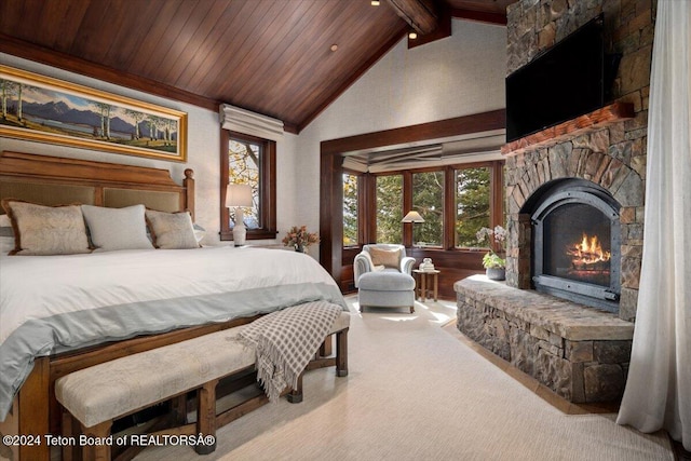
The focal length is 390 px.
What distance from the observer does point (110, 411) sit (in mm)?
1582

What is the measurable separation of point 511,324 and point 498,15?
3.34 metres

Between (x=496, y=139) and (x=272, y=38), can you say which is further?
(x=496, y=139)

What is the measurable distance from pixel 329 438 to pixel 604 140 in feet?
8.57

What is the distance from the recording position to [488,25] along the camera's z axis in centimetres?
434

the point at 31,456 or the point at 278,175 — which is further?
the point at 278,175

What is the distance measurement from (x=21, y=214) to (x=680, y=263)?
416 cm

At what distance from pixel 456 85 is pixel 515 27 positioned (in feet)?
3.28

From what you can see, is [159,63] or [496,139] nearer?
[159,63]

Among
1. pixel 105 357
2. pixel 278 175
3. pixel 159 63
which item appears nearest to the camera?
pixel 105 357

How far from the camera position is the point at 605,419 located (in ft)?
7.33

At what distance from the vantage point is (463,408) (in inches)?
93.1

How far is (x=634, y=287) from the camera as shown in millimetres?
2434

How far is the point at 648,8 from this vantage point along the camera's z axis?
7.90ft

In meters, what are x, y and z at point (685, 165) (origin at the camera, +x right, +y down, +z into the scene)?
(1.67, -0.32, 1.91)

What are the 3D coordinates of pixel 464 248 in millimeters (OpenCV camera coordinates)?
(1919, 295, 6223)

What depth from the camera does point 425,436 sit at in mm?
2049

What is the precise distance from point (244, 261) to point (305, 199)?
331 cm

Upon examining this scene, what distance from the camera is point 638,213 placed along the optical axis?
243cm

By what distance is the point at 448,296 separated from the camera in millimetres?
6090

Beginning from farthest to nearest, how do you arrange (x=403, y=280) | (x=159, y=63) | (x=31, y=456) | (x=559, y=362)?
(x=403, y=280)
(x=159, y=63)
(x=559, y=362)
(x=31, y=456)

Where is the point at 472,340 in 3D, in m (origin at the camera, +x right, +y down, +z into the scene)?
(1.22, 1.06, 3.73)

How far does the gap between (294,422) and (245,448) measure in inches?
13.2
